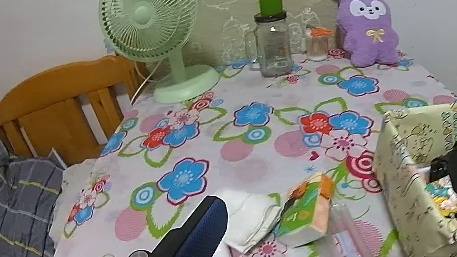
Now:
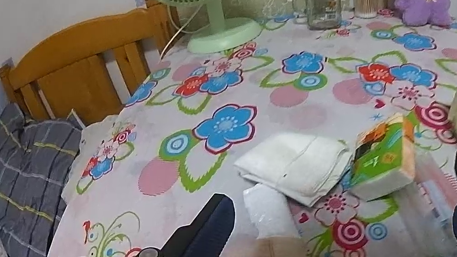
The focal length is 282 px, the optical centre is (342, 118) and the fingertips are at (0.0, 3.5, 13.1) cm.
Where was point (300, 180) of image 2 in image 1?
[234, 232]
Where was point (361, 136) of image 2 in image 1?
[289, 192]
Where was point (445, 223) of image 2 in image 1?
out of view
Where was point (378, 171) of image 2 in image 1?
[296, 225]
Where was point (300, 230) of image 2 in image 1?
out of view
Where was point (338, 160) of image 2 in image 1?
[267, 215]
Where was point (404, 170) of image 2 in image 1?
[315, 225]
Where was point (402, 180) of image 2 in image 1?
[316, 233]
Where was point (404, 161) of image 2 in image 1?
[315, 218]
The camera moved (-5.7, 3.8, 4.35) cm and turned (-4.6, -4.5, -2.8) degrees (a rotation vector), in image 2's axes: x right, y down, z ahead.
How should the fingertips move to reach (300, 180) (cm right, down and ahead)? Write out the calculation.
Match in image 1: (234, 232)
Lens distortion: too large to triangulate
Depth by eye ≈ 22.7 cm
Right of the camera ≈ -3.5 cm
Down from the camera ≈ 5.1 cm
Offset = (right, down, depth) - fingertips = (-3.5, 5.1, 22.7) - (0.0, 3.5, 13.1) = (-3.5, 1.6, 9.6) cm
Would closing now pinch that exact spot? no
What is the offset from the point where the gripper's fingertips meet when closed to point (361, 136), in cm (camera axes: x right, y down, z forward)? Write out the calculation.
Match in image 1: (289, 192)
Lens distortion: small
Without the rotation = (289, 192) rotated by (4.6, 4.5, 2.8) degrees = (309, 165)
Disparity in x = 309 - 361 = -52 px
Pixels from centre = 309 - 342 = -33 px
Depth = (focal length · move right - pixels from centre · move ahead) / disparity = (282 · (-5.7) - (-33) · 4.35) / (-52) = (-1607.4 - (-143.55)) / (-52) = -1463.85 / (-52) = 28.2 cm
Right of the camera = (x - centre x) · depth / focal length = (361 - 342) · 28.2 / 282 = 1.9 cm
Down from the camera = (y - centre y) · depth / focal length = (136 - 118) · 28.2 / 282 = 1.8 cm
Offset = (right, down, depth) - fingertips = (1.9, 1.8, 28.2) - (0.0, 3.5, 13.1) = (1.9, -1.7, 15.1) cm
Would closing now pinch that exact spot? no
